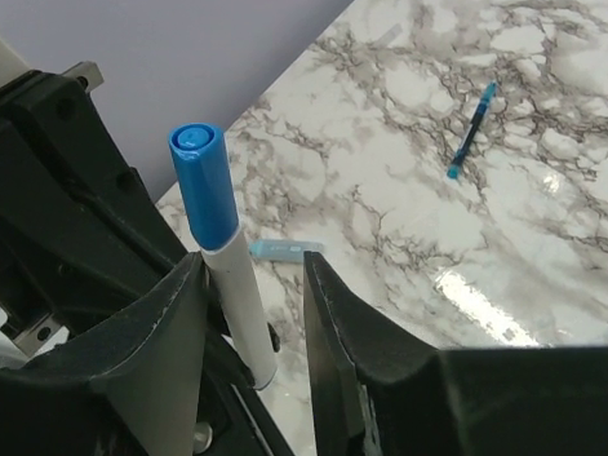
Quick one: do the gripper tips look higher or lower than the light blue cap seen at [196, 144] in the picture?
Lower.
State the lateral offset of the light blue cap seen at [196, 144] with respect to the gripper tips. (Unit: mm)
11 mm to the left.
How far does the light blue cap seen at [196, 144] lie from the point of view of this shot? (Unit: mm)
Roughly 111 mm.
